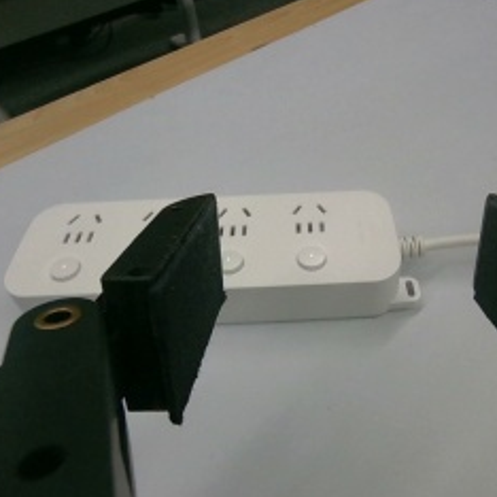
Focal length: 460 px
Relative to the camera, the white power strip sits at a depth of 24.0 cm.
